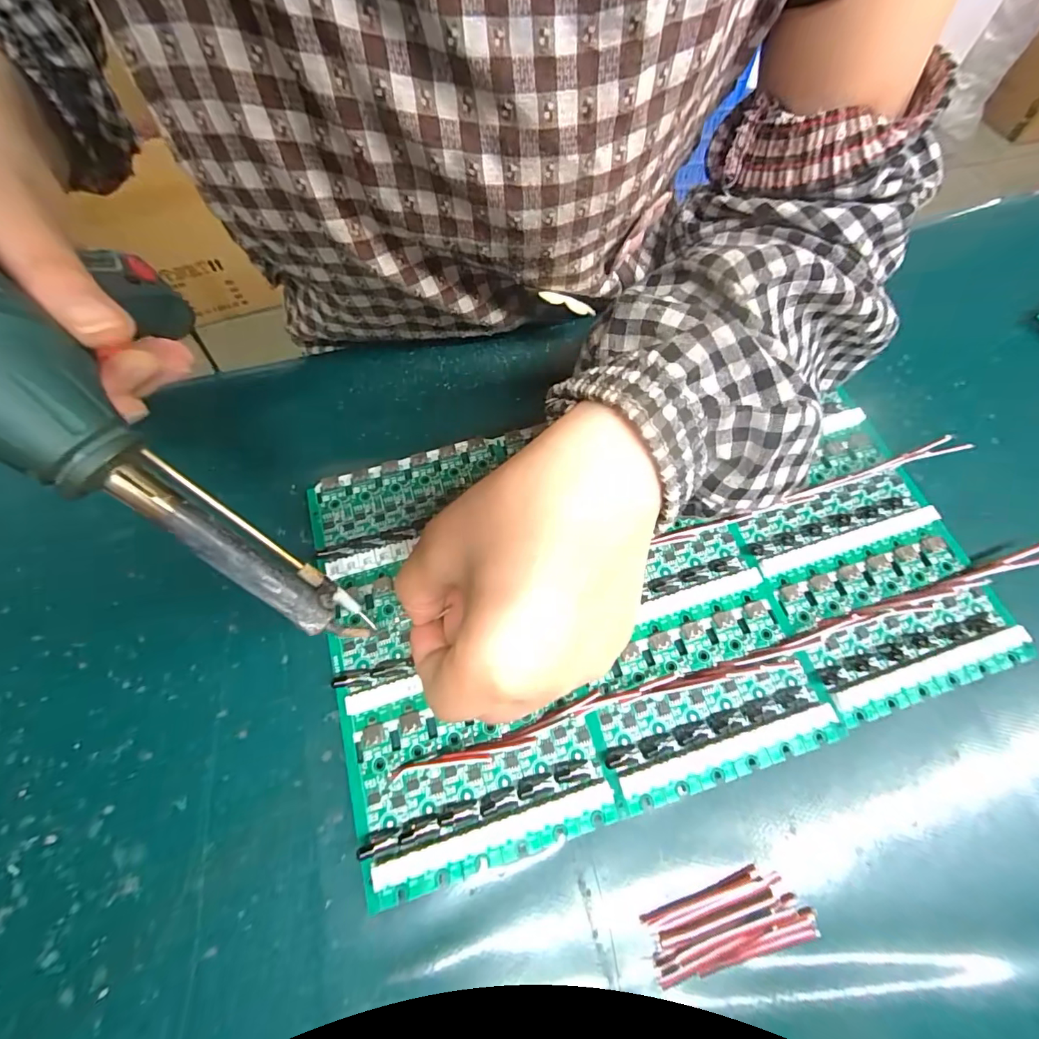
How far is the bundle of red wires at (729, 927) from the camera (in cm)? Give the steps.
Endpoints: (653, 964), (814, 910)
True size: about 6.3 cm
Size in the image = sqrt((814 - 653)^2 + (964 - 910)^2) = 170 px
Focal length: about 450 px
Distance = focal length * true size / size in the image = 450 * 6.3 / 170 = 16.7 cm
